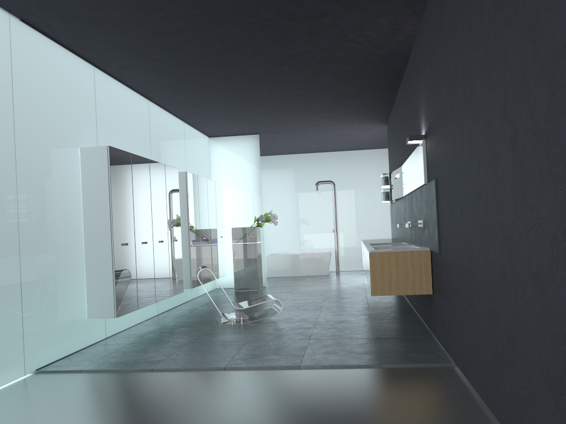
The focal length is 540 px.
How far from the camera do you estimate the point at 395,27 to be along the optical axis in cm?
657

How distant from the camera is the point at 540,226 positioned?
2639 millimetres

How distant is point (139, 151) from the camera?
353 inches

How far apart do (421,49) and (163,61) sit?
347 cm

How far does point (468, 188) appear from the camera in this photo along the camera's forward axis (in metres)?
4.25

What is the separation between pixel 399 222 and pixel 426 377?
577 centimetres

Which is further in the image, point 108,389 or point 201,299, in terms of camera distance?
point 201,299

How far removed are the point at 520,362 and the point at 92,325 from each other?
5611 mm

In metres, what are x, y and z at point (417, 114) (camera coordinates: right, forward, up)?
(1.80, 7.18, 1.30)

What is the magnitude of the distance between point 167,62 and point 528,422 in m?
6.37

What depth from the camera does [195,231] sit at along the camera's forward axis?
34.4ft

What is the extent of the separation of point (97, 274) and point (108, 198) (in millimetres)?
989

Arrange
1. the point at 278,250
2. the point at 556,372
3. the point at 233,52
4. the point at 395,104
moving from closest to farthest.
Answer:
the point at 556,372 → the point at 233,52 → the point at 395,104 → the point at 278,250

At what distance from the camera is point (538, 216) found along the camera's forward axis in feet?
8.75

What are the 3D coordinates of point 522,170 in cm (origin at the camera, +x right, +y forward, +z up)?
(130, 290, 23)

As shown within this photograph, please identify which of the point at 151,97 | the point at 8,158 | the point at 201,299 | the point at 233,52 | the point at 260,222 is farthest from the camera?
the point at 260,222

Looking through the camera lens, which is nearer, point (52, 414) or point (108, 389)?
point (52, 414)

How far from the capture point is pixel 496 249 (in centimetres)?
348

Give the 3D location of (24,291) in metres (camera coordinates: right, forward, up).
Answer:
(-2.71, 5.66, -0.84)

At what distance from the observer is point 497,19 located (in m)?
3.25

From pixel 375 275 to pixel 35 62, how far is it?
462 centimetres

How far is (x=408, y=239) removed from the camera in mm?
8802

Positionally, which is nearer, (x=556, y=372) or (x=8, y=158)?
(x=556, y=372)
